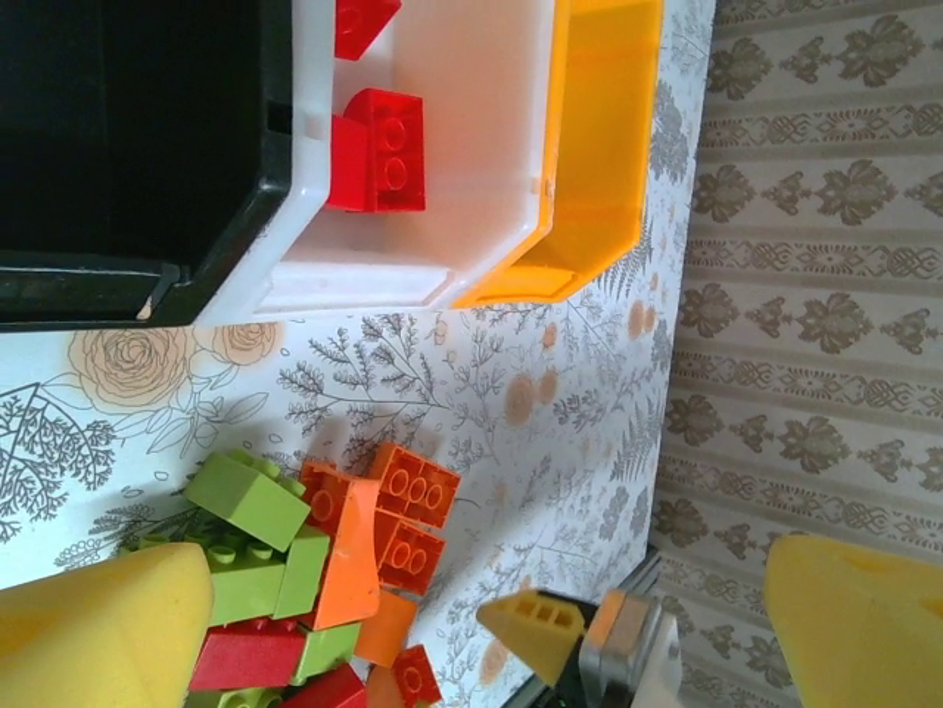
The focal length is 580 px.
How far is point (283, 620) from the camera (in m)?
0.227
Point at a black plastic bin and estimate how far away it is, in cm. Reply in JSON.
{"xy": [145, 109], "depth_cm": 15.7}
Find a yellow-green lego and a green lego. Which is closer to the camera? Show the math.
Yellow-green lego: at (329, 648), depth ≈ 24.2 cm
Green lego: at (237, 486), depth ≈ 20.3 cm
Depths: 20.3 < 24.2
Closer: green lego
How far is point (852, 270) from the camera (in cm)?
61.7
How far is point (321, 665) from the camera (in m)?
0.241
